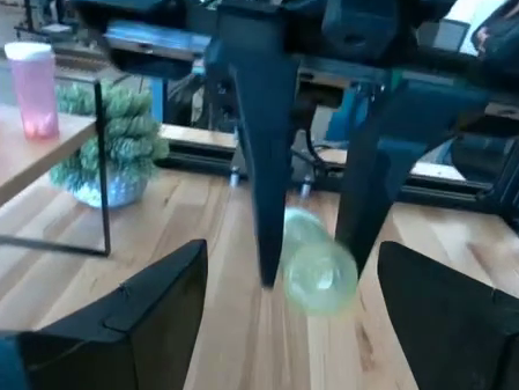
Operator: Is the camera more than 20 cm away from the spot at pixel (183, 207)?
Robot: Yes
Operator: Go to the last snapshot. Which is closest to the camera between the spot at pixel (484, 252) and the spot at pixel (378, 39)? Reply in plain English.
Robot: the spot at pixel (378, 39)
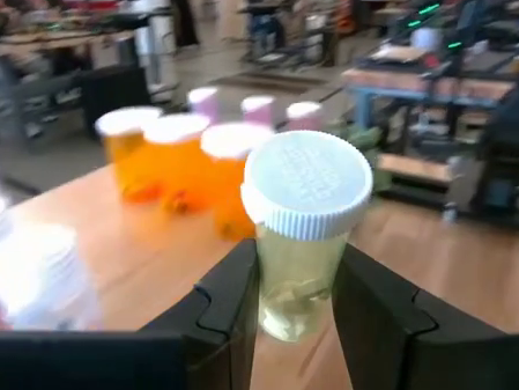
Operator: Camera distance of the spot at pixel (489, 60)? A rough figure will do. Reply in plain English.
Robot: About 171 cm from the camera.
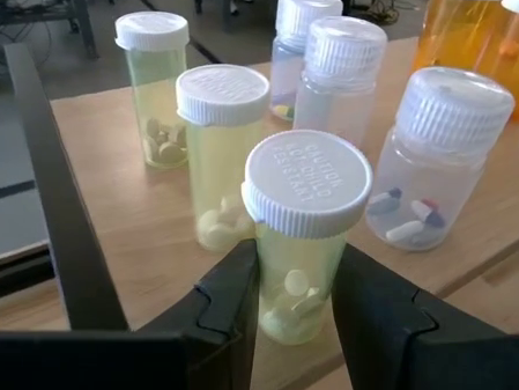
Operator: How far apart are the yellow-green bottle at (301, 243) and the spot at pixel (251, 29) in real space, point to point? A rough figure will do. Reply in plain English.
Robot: Around 340 cm, point to point.
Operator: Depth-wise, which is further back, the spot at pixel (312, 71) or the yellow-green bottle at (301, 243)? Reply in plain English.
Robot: The spot at pixel (312, 71) is farther.
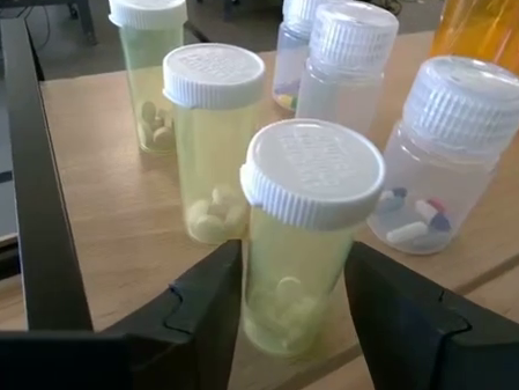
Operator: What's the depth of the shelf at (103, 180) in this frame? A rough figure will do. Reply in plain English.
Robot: Maybe 15 cm.
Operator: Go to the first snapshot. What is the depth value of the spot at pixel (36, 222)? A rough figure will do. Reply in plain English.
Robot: It's 42 cm away.
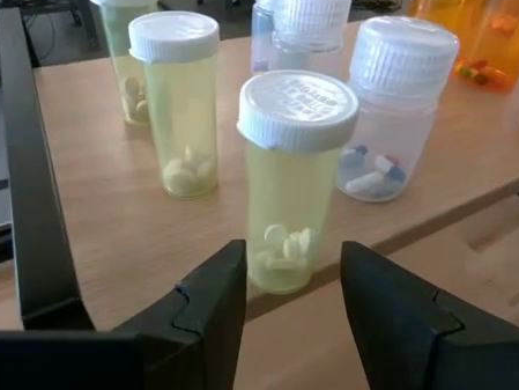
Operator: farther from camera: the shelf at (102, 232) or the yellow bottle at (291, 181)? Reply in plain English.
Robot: That would be the shelf.
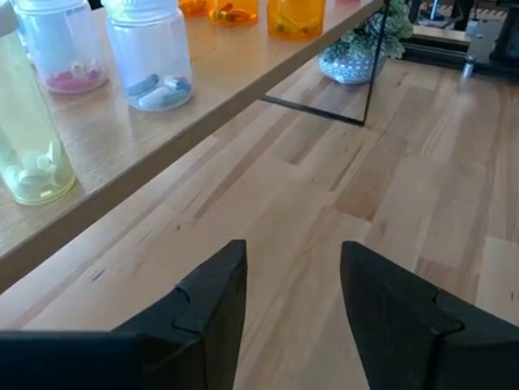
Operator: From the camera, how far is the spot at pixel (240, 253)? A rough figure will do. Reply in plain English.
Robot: It's roughly 9 cm from the lens.
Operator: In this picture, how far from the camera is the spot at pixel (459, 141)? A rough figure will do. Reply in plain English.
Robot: Approximately 41 cm.
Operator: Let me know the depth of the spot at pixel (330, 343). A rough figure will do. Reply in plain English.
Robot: About 24 cm from the camera.
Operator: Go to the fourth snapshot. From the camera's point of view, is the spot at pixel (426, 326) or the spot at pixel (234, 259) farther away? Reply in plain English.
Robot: It would be the spot at pixel (234, 259).
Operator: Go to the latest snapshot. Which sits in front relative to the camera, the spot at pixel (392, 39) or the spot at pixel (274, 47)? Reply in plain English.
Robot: The spot at pixel (274, 47), it seems.
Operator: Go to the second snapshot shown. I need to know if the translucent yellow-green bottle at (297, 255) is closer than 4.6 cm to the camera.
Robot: No
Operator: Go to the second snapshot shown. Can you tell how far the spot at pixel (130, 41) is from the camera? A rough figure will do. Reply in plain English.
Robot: Around 396 cm.
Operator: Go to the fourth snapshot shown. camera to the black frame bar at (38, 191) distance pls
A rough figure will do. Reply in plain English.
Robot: Somewhere near 10 cm.
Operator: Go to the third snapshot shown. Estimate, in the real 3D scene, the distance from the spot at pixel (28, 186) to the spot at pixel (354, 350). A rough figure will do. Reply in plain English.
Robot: I'd say 189 cm.
